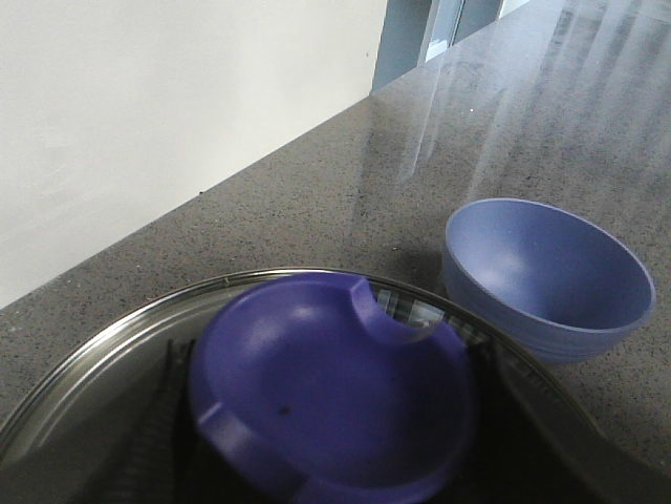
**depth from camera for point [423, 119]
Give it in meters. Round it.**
about 0.71 meters

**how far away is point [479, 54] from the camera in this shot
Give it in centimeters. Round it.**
about 99 centimeters

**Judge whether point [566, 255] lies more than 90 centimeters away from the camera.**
no

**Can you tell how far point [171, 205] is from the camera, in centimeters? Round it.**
about 46 centimeters

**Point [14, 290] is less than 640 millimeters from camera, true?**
yes

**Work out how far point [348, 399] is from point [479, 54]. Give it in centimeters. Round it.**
about 98 centimeters

